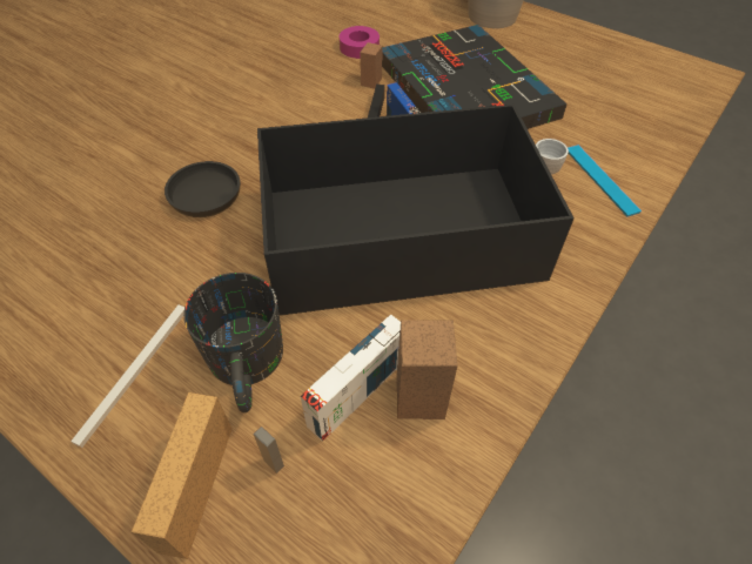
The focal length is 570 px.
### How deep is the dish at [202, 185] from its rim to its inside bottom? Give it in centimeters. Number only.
1.1

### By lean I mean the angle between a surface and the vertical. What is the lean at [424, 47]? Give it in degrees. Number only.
90

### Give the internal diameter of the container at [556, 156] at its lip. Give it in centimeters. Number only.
3.5

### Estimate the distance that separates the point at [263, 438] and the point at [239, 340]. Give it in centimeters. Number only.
13.7

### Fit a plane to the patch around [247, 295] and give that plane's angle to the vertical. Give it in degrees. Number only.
2

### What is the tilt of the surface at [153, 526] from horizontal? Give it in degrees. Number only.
0

